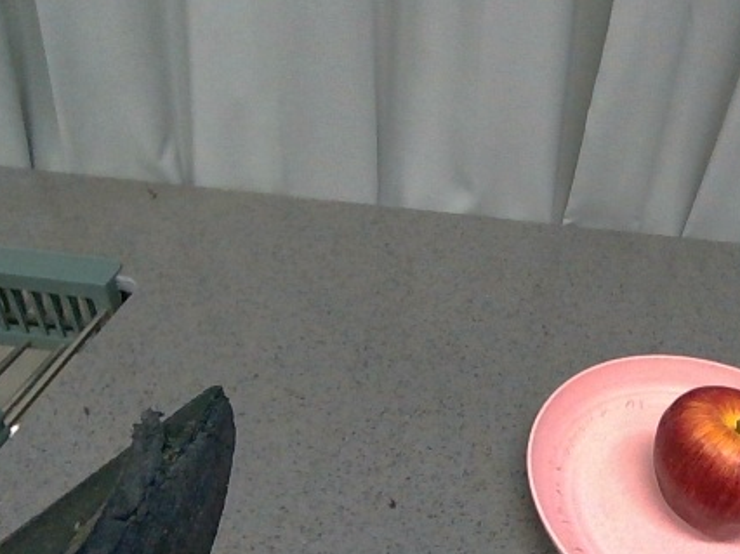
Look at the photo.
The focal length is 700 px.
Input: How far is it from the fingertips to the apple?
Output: 0.319 meters.
